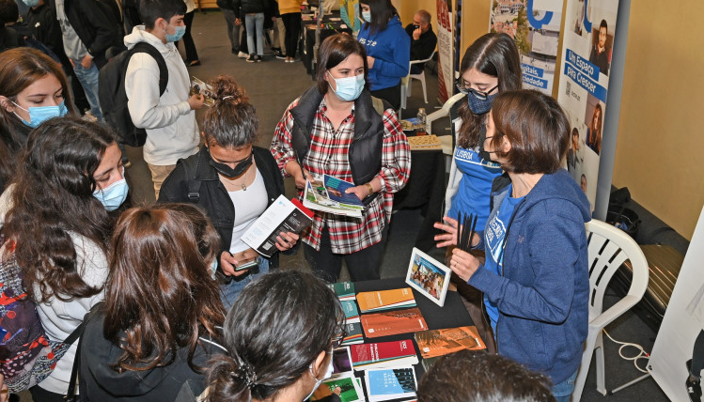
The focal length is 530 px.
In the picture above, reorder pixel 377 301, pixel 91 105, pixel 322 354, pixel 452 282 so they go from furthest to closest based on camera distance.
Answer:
pixel 91 105 → pixel 452 282 → pixel 377 301 → pixel 322 354

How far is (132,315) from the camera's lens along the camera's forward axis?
1.44 metres

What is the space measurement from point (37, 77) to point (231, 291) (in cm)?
137

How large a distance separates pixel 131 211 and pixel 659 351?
2571 millimetres

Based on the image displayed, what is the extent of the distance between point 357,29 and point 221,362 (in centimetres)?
625

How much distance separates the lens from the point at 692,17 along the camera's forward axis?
12.2 feet

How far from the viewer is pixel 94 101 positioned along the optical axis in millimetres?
6197

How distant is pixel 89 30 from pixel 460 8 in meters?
3.95

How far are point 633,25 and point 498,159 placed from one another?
3.34 metres

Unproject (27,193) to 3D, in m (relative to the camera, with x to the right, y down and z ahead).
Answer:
(-1.12, -0.02, 1.82)

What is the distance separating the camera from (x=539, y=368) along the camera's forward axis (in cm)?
192

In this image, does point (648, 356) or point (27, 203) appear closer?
point (27, 203)

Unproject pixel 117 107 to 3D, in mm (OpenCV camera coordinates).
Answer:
(-1453, -581, 3277)

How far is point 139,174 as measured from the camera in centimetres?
572

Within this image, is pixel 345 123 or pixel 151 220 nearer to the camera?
pixel 151 220

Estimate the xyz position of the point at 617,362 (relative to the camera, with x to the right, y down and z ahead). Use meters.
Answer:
(1.58, 0.96, 3.18)

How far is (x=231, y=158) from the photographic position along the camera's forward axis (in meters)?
2.32

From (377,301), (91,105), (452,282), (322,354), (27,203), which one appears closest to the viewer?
(322,354)

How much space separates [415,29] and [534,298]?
6.39 meters

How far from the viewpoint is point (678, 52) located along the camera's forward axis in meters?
3.90

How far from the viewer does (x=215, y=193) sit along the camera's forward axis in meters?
2.38

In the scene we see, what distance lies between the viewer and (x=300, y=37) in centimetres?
1032

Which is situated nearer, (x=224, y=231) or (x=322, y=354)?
(x=322, y=354)
